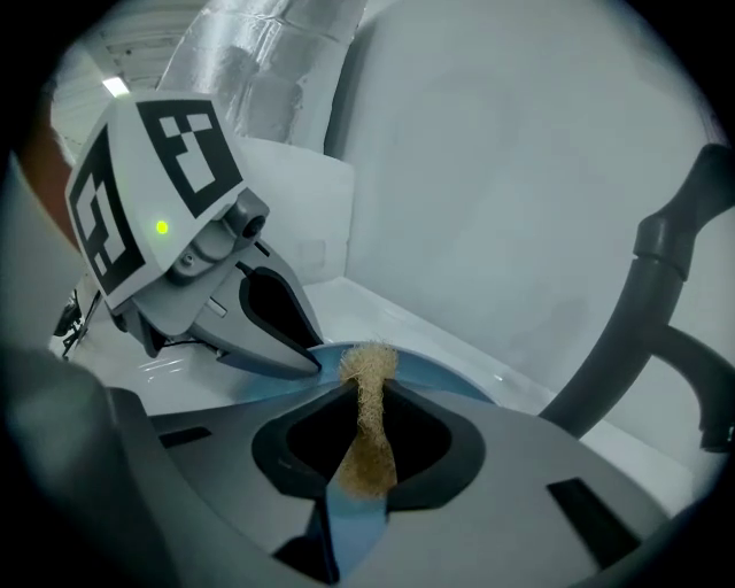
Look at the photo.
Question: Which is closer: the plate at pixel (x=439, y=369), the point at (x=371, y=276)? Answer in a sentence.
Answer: Depth-wise, of the plate at pixel (x=439, y=369) and the point at (x=371, y=276), the nearer is the plate at pixel (x=439, y=369).

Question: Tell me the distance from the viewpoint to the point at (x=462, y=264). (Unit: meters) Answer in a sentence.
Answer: The point at (x=462, y=264) is at a depth of 0.219 m.

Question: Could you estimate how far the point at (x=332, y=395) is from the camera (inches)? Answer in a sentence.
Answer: The point at (x=332, y=395) is at a depth of 3.2 in.

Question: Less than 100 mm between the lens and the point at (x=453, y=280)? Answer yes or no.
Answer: No.

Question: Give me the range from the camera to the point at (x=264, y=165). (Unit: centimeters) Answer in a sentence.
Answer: Measured from the camera, the point at (x=264, y=165) is 20.7 cm away.

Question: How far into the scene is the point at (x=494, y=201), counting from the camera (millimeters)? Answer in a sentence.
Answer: From the lens, the point at (x=494, y=201) is about 174 mm away.

